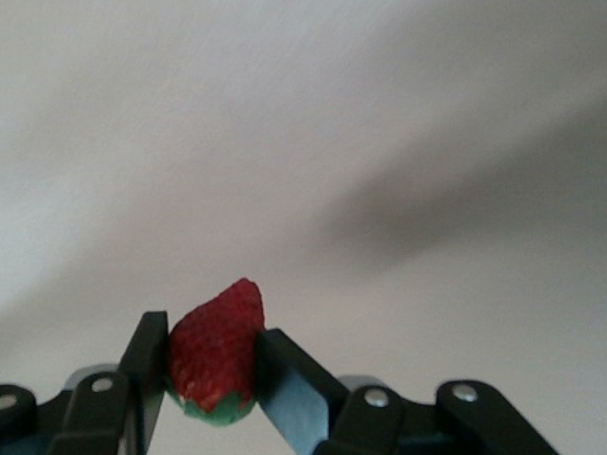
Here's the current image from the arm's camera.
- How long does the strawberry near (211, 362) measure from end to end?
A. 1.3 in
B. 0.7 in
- A
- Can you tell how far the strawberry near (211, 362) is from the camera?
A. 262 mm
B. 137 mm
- B
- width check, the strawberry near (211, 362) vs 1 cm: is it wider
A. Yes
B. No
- A
